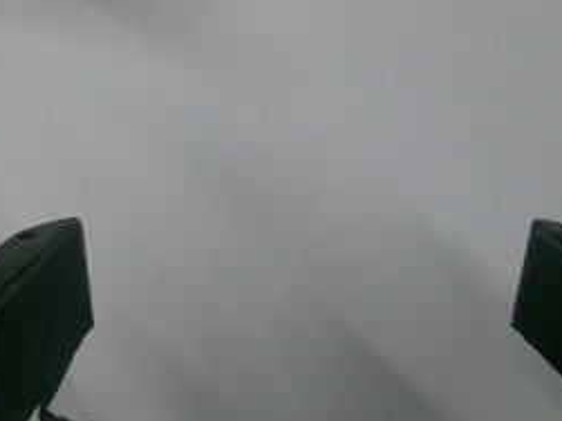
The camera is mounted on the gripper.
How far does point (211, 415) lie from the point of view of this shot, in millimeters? 115
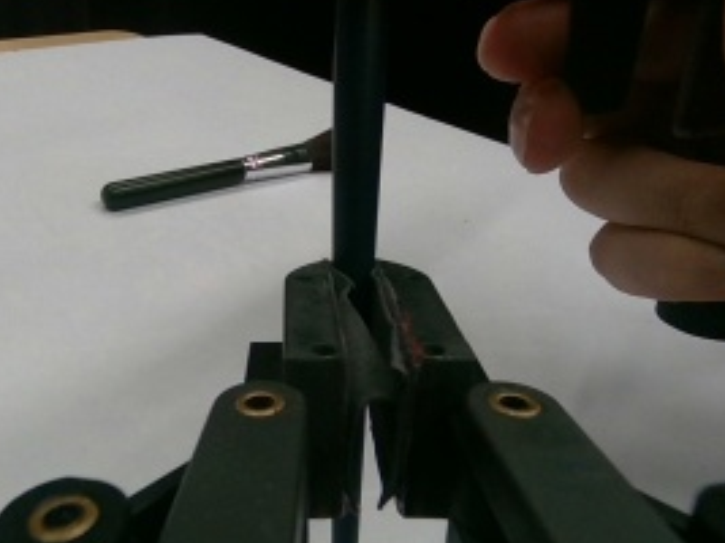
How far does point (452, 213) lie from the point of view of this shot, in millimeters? 333
